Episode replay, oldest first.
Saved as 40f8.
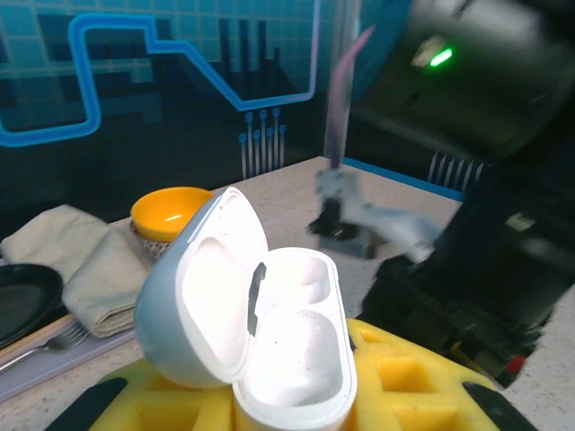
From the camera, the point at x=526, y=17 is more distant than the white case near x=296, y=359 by 0.039 m.
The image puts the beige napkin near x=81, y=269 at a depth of 0.380 m.
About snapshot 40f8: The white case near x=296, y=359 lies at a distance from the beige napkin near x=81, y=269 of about 0.390 m.
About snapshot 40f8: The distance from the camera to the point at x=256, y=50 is 0.654 m.
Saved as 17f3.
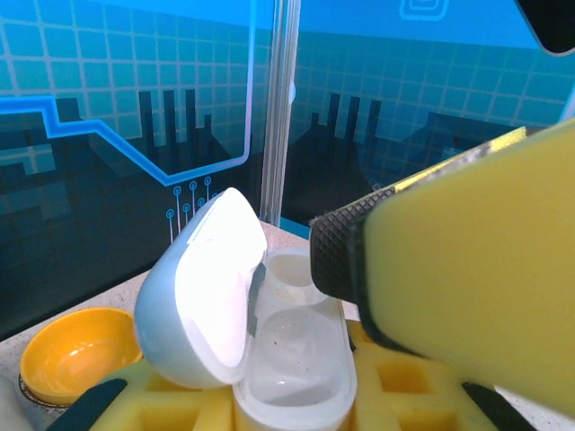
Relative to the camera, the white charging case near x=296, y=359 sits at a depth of 0.066 m.
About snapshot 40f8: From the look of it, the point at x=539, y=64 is 0.105 m from the camera.
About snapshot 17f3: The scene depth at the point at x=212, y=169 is 0.677 m.
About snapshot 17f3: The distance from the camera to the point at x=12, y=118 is 0.390 m.
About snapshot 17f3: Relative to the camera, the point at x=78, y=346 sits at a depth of 0.387 m.
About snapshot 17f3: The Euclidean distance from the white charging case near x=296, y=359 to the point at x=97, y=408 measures 0.034 m.
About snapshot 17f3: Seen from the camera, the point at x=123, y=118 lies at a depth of 0.497 m.
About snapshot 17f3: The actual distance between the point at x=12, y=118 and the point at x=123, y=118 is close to 0.135 m.
